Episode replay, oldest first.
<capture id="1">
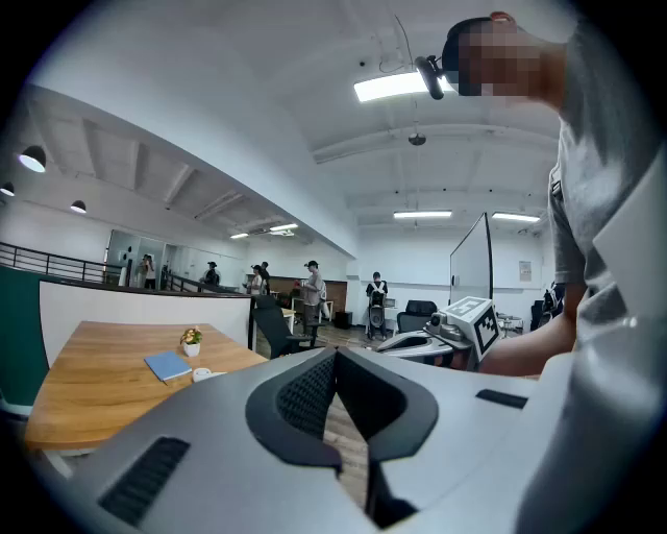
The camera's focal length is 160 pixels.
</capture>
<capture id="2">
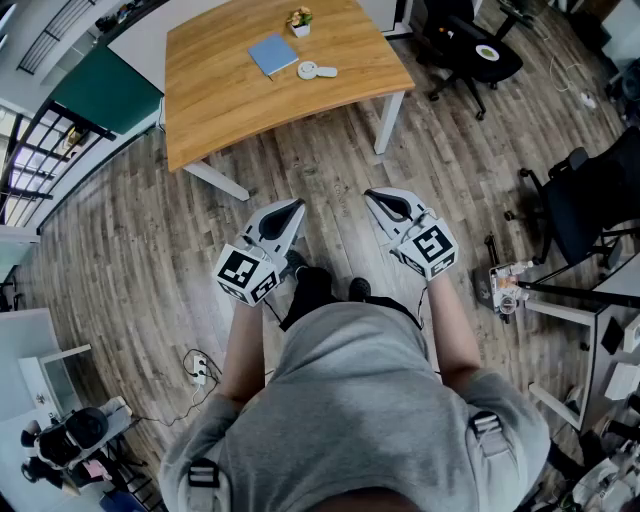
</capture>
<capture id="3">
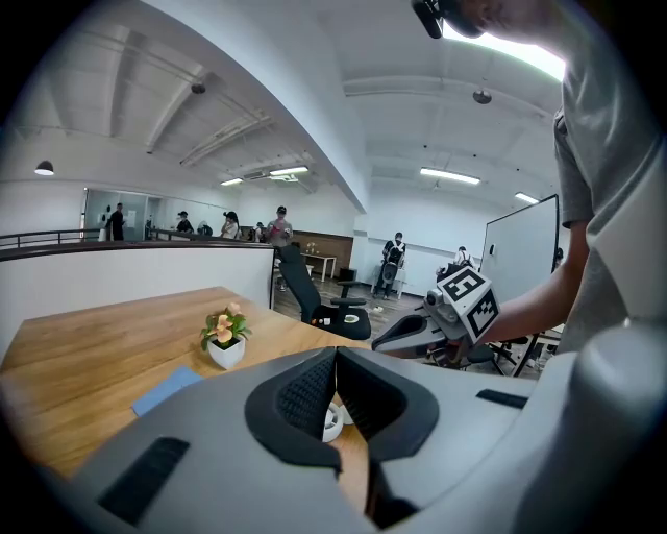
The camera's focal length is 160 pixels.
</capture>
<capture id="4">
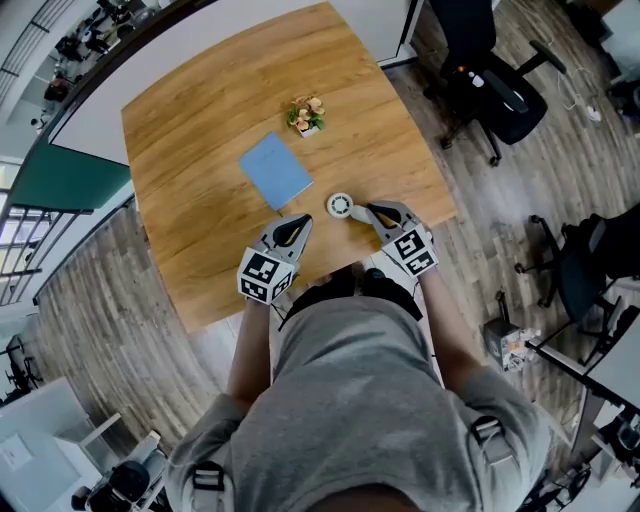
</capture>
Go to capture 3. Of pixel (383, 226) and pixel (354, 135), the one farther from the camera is pixel (383, 226).
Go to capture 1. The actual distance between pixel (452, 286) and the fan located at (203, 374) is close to 2.26 metres.
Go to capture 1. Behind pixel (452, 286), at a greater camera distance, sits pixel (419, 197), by 1.70 metres.
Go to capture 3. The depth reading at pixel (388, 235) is 4.21 metres.
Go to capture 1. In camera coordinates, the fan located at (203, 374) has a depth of 0.43 metres.
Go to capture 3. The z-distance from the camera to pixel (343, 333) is 1.15 metres.
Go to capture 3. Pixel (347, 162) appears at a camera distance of 2.27 metres.
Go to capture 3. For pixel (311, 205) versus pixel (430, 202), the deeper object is pixel (311, 205).
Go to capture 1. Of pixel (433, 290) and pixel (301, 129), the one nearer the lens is pixel (301, 129).
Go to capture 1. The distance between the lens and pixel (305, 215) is 2.46 metres.
